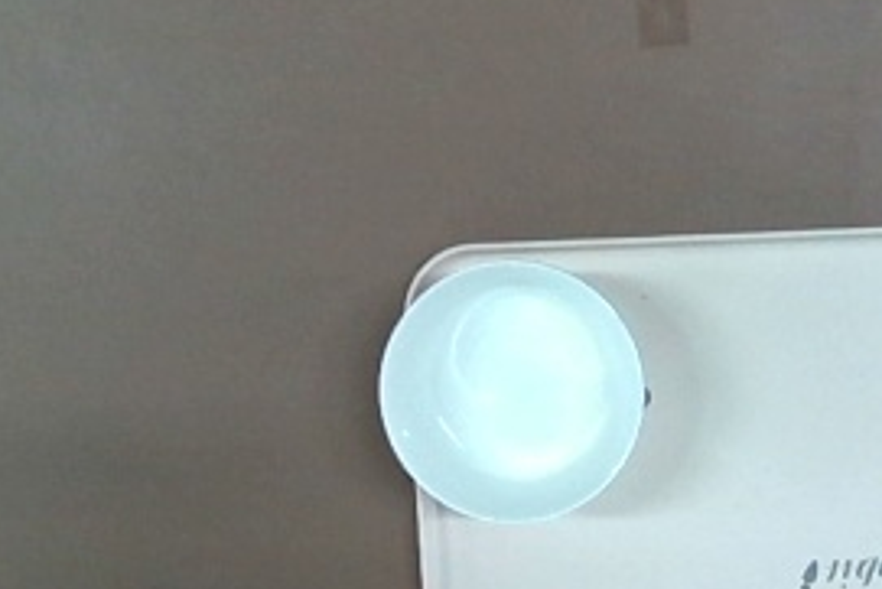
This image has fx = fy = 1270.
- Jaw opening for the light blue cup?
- 119 mm
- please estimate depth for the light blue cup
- 601 mm
